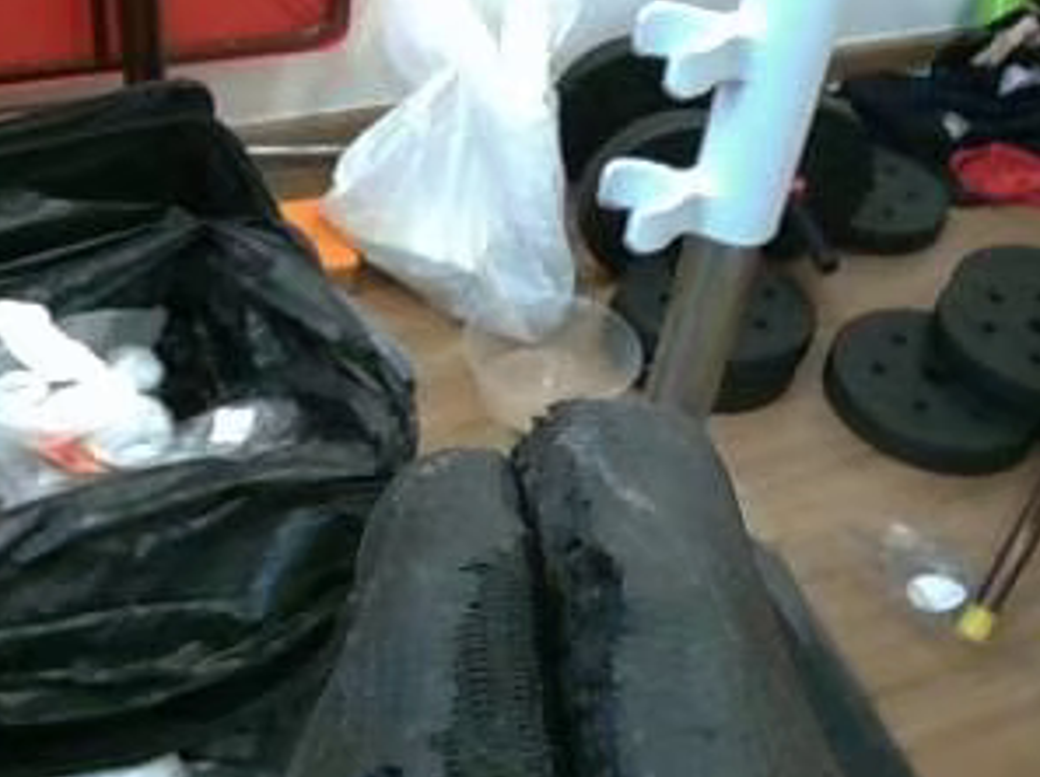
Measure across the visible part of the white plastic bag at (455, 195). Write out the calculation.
Actual size ~ 29.4 cm
Endpoints: (442, 307), (477, 12)
Size in pixels = sqrt((477 - 442)**2 + (307 - 12)**2) = 297 px
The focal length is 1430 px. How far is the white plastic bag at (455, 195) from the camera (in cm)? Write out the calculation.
Distance from the camera = focal length * actual size / size in pixels = 1430 * 29.4 / 297 = 141.6 cm
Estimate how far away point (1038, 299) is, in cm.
142.1
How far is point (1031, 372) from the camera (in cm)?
132.1
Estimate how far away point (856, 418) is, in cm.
133.8
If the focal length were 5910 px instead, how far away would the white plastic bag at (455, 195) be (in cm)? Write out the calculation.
Distance from the camera = focal length * actual size / size in pixels = 5910 * 29.4 / 297 = 585.0 cm
